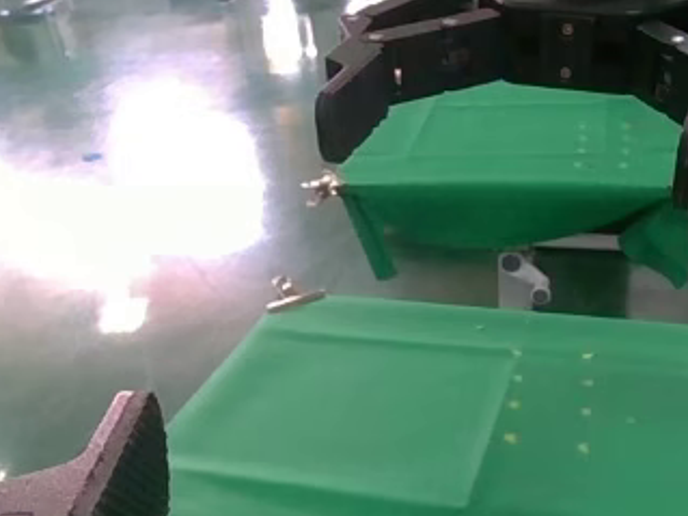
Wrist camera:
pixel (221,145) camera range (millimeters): 3460
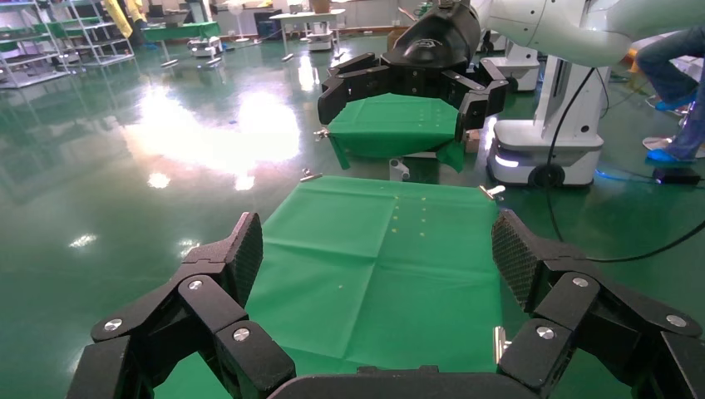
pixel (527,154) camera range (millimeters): 1971
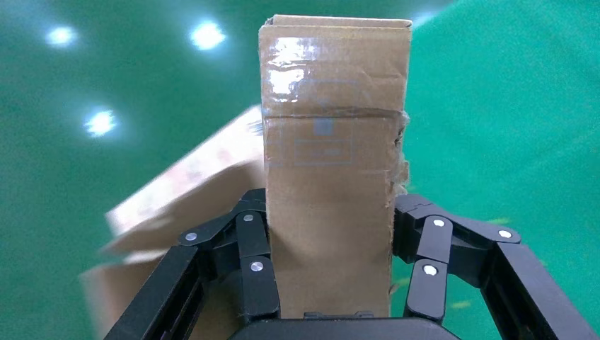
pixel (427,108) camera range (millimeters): 536
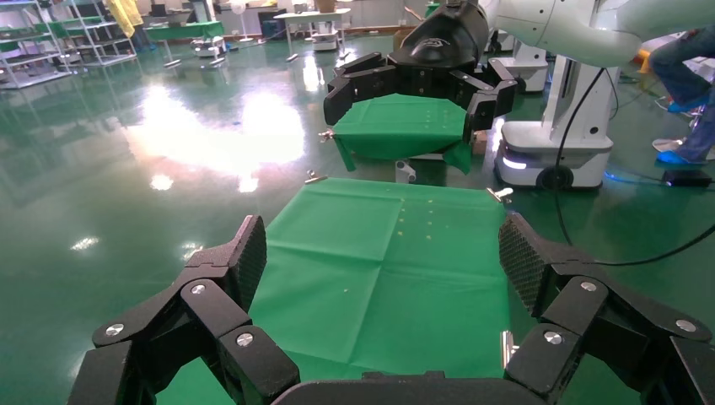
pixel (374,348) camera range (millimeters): 637
